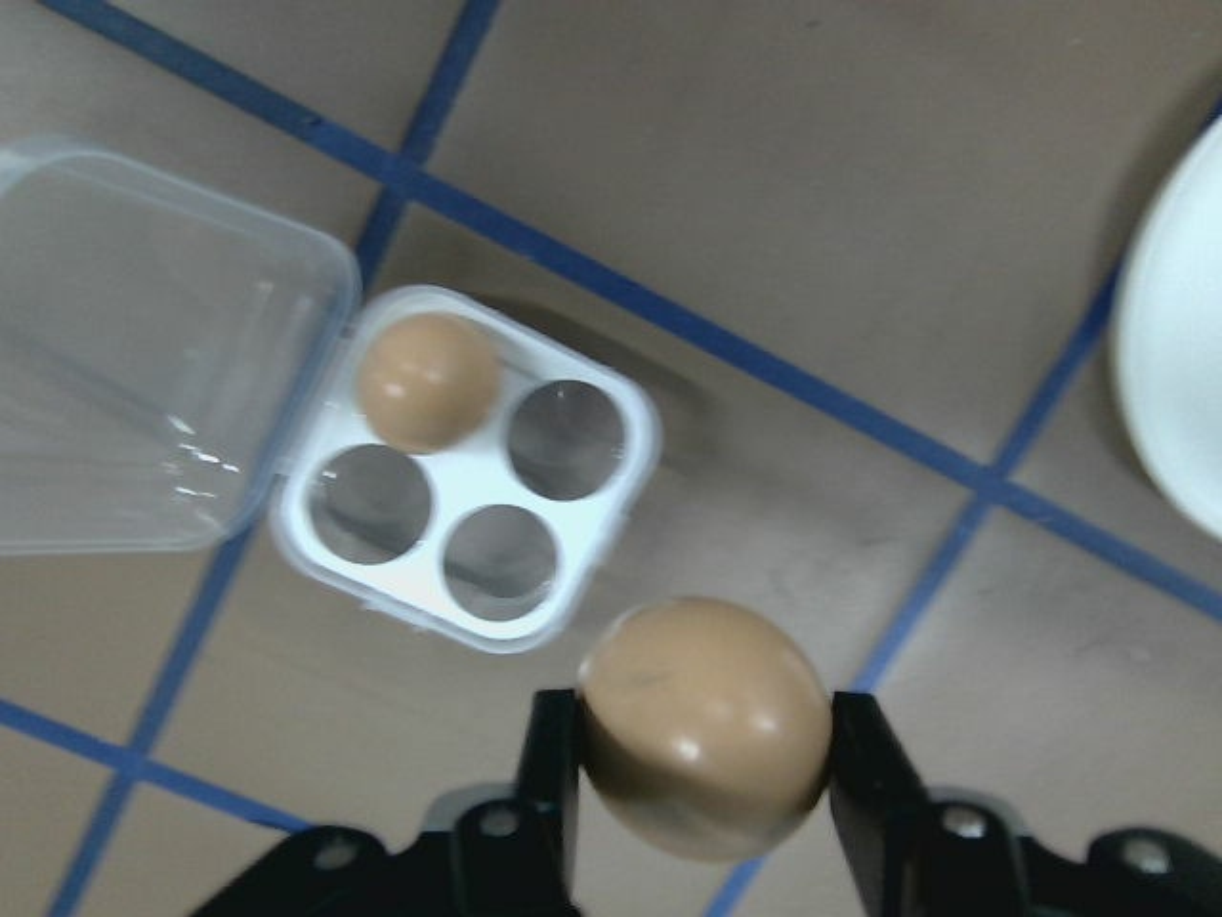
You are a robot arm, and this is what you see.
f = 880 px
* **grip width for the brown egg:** 4.0 centimeters.
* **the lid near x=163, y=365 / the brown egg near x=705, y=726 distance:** 24.7 centimeters.
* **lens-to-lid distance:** 30.1 centimeters.
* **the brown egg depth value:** 13.6 centimeters.
